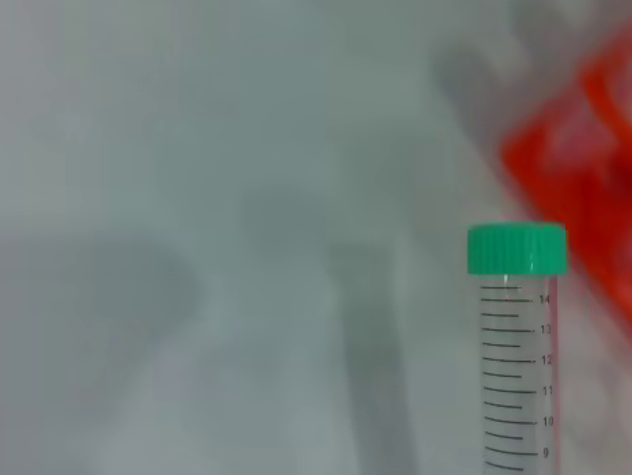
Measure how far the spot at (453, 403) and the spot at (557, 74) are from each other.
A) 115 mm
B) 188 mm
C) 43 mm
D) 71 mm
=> A) 115 mm
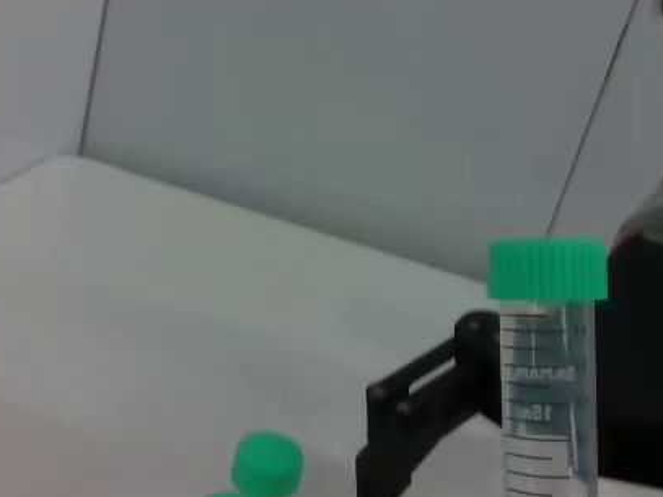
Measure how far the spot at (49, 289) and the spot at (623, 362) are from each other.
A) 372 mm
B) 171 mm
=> A) 372 mm
